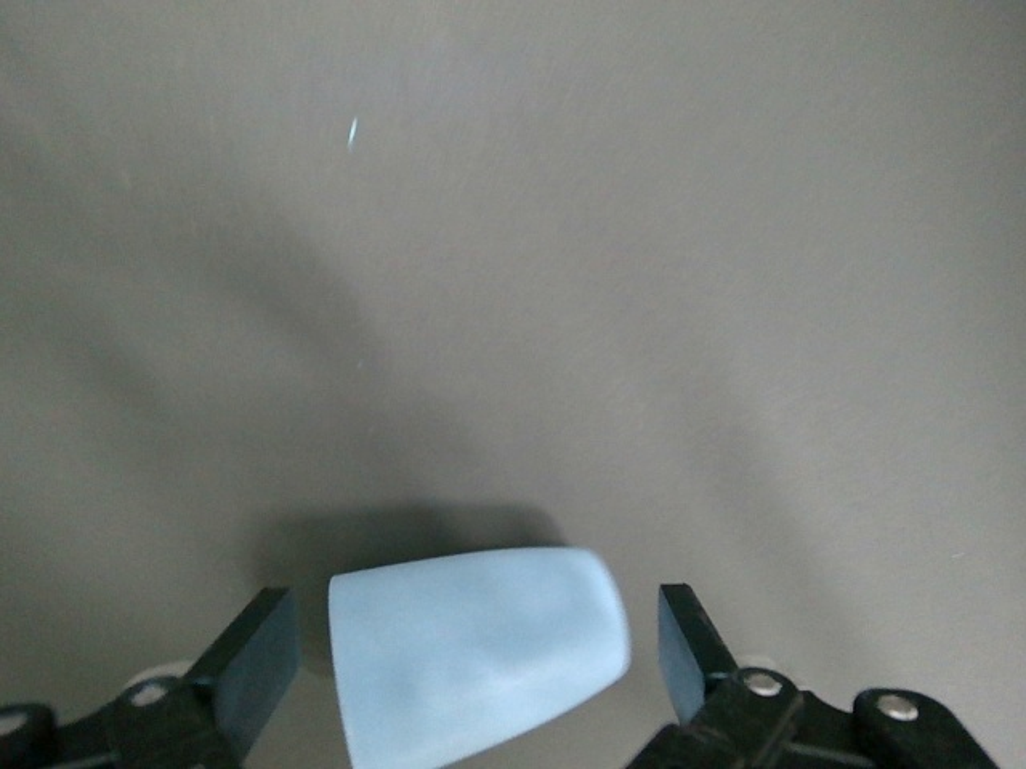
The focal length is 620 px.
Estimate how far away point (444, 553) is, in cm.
27.3
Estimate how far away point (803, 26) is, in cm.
23.9
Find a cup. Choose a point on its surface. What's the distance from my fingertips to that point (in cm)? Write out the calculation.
Where the fingertips would meet: at (479, 626), depth ≈ 16.4 cm
Cup: at (476, 648), depth ≈ 20.4 cm
Forward = object depth - fingertip depth = 20.4 - 16.4 = 4.0 cm
Right of the fingertips ≈ -0.3 cm
Down from the fingertips ≈ 2.2 cm
Total distance = √(forward² + right² + down²) = √(4.0² + (-0.3)² + 2.2²) = 4.6 cm
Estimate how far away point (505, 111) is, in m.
0.227
